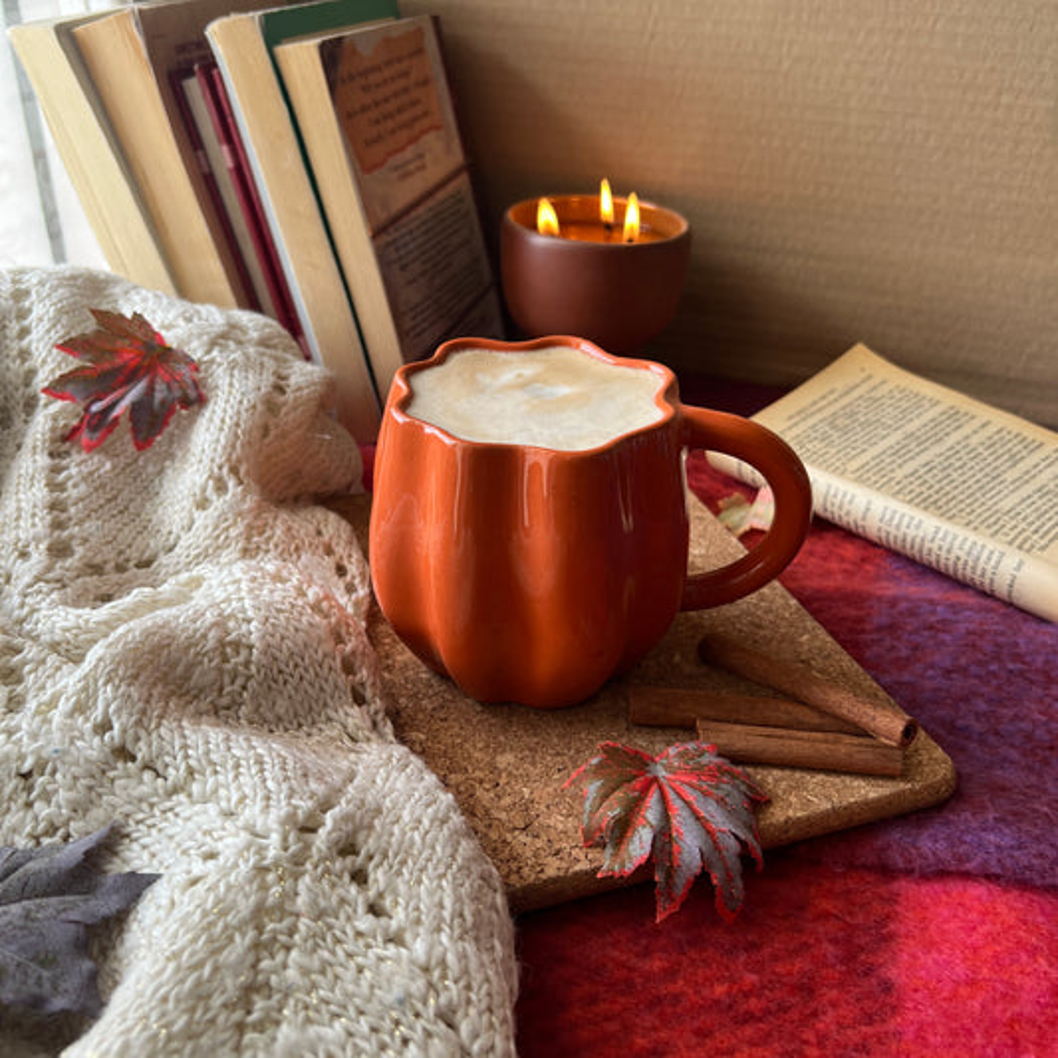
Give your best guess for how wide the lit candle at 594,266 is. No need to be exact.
8cm.
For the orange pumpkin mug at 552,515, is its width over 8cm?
Yep.
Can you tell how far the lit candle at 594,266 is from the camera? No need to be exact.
63cm.
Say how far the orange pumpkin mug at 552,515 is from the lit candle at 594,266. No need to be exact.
20cm.
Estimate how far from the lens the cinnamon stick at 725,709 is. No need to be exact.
50cm.
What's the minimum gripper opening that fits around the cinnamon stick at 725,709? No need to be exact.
1cm.
